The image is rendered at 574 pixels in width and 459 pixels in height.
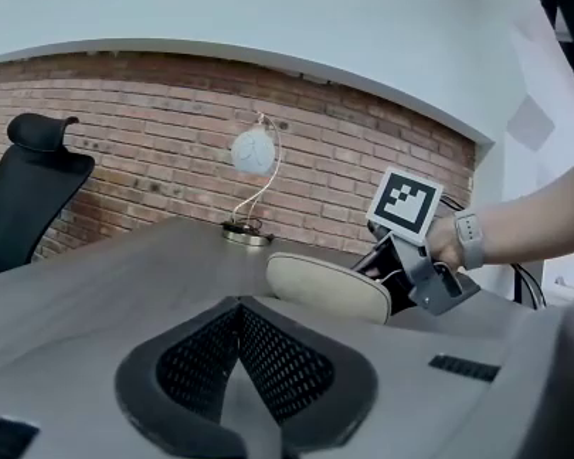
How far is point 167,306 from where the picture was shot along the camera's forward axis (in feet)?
0.788

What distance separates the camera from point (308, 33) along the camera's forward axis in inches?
24.82

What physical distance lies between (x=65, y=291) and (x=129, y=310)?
0.275 ft

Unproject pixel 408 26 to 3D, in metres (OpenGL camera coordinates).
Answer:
(0.635, 0.884, -0.697)

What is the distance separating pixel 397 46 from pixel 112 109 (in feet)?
4.287

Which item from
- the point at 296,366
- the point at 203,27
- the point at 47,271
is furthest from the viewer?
the point at 203,27

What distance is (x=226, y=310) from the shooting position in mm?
101

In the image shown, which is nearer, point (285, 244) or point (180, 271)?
point (180, 271)

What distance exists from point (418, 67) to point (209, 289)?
1.135m

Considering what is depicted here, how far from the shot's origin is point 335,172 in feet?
2.891

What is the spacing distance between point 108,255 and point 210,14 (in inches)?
36.60

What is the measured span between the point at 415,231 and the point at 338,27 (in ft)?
2.980

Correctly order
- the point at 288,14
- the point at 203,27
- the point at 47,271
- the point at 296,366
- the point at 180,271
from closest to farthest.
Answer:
the point at 296,366 < the point at 47,271 < the point at 180,271 < the point at 203,27 < the point at 288,14

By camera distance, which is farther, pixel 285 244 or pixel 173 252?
pixel 285 244

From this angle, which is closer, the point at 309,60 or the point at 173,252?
the point at 173,252

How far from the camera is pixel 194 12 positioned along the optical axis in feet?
1.723

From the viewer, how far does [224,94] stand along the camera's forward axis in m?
0.737

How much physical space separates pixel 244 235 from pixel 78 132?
36.91 inches

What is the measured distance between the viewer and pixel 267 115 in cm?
78.7

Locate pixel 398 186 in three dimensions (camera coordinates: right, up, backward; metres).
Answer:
(0.126, 0.044, -0.233)

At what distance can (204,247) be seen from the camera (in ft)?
1.683

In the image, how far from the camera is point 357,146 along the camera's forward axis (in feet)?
2.898

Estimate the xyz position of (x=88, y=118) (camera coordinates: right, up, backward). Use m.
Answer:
(-0.896, 0.489, -0.623)
